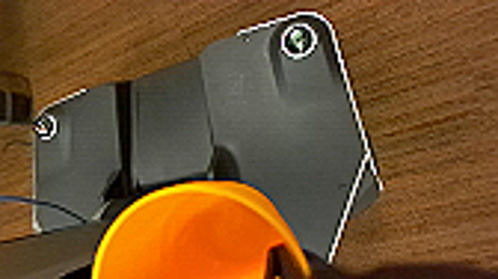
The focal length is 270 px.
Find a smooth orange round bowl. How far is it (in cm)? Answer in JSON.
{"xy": [200, 230], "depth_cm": 15.4}
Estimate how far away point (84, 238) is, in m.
0.244
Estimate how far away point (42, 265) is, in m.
0.190
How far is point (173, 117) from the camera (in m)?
0.527
